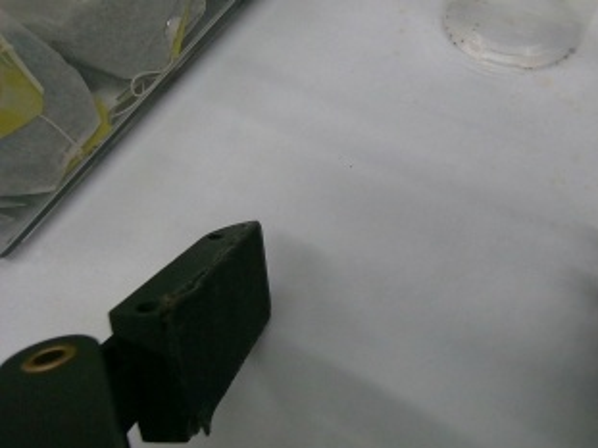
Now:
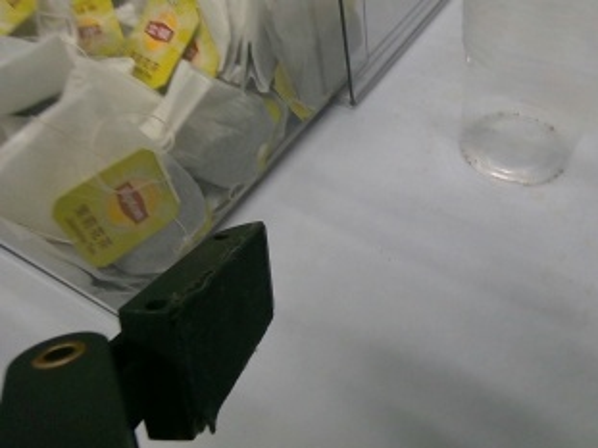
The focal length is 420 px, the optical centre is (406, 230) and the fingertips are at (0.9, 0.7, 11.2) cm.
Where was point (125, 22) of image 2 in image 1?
out of view
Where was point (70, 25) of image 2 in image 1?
out of view
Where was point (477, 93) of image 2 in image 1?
out of view
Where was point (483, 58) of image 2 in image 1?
out of view
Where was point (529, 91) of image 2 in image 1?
out of view
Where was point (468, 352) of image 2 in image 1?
[455, 281]
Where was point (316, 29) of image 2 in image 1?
out of view
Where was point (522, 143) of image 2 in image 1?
[521, 17]
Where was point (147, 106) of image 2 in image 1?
out of view
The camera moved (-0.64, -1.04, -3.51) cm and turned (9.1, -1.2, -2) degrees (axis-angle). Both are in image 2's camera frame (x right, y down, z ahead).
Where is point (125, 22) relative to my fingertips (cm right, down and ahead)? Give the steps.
Same point in image 1: out of view, so can't triangulate
Depth by eye ≈ 15.9 cm
Right of the camera ≈ -10.8 cm
Down from the camera ≈ -8.0 cm
From the fingertips = (right, down, depth) − fingertips = (-10.8, -8.0, 15.9) − (0.9, 0.7, 11.2) = (-11.7, -8.7, 4.7) cm
Would closing now pinch that exact spot? no
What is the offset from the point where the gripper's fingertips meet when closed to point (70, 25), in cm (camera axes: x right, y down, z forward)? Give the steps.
Same point in image 1: out of view, so can't triangulate
Depth by eye ≈ 13.2 cm
Right of the camera ≈ -10.7 cm
Down from the camera ≈ -6.5 cm
From the fingertips = (right, down, depth) − fingertips = (-10.7, -6.5, 13.2) − (0.9, 0.7, 11.2) = (-11.6, -7.2, 2.0) cm
Would closing now pinch that exact spot? no
